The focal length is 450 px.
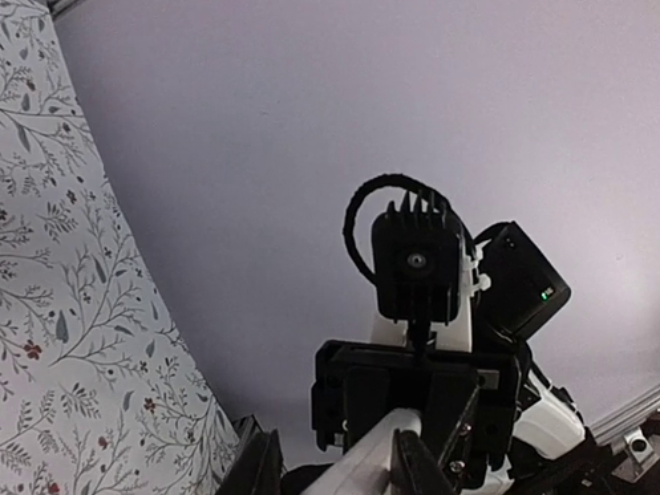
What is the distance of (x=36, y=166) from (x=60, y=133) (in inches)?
3.42

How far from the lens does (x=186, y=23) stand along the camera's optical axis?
1.930ft

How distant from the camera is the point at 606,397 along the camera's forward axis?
2.142 feet

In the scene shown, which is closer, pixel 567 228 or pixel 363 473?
pixel 363 473

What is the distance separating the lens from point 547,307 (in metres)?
0.26

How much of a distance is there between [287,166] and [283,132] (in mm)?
48

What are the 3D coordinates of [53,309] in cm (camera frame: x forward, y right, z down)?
(36.4, -25.5, 6.1)

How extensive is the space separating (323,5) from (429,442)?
59.3 centimetres

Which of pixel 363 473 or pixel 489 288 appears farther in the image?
pixel 489 288

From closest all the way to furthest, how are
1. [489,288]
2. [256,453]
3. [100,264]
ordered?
[256,453] < [489,288] < [100,264]

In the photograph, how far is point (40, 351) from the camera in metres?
0.33

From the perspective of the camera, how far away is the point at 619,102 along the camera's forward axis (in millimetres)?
579

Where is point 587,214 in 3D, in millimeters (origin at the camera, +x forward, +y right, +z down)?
(609, 390, -46)

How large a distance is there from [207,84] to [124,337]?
0.37 meters

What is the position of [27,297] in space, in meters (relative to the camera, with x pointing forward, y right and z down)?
(0.335, -0.265, 0.048)

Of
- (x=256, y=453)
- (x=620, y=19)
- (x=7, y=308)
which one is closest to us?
(x=256, y=453)

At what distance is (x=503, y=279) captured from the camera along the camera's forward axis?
0.25m

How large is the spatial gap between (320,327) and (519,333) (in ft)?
1.32

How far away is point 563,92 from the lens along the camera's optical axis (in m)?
0.58

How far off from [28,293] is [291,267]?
0.36 meters

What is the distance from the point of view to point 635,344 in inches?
25.07

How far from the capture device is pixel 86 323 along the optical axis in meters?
0.41

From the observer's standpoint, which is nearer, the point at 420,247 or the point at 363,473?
the point at 363,473
